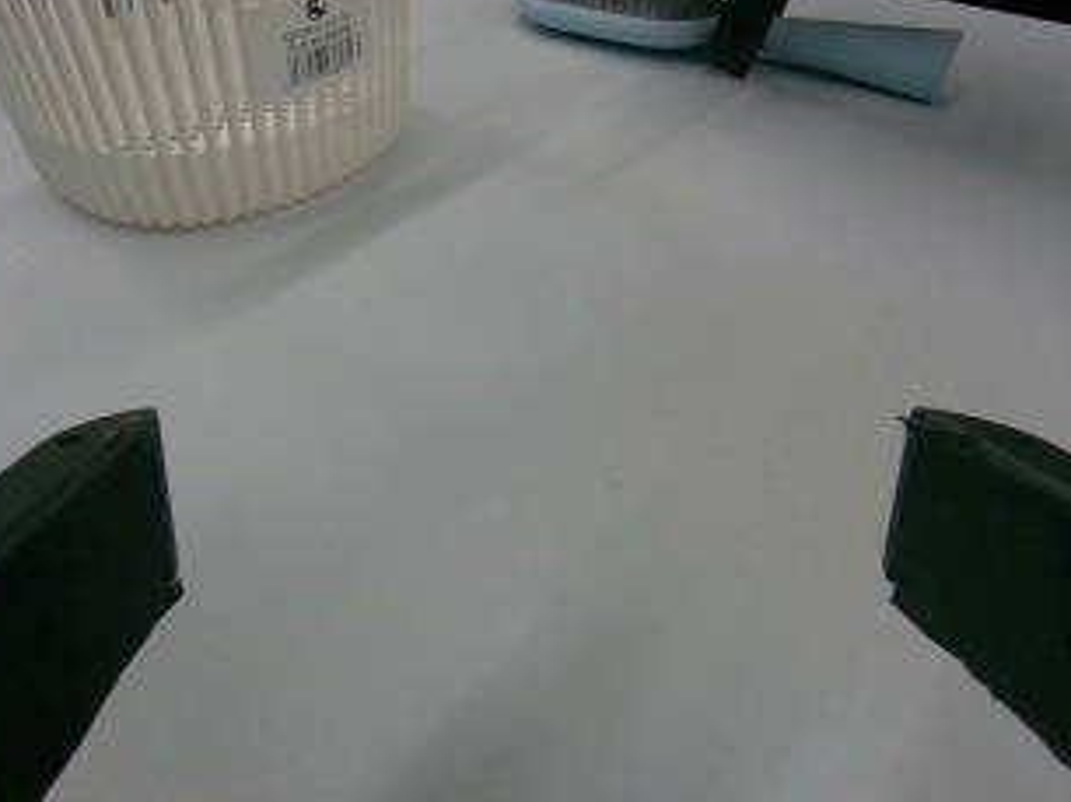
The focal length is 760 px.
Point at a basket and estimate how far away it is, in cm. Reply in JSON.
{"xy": [201, 82], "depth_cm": 23.5}
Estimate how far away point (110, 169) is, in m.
0.252
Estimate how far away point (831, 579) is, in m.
0.176
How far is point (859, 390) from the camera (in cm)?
22.3
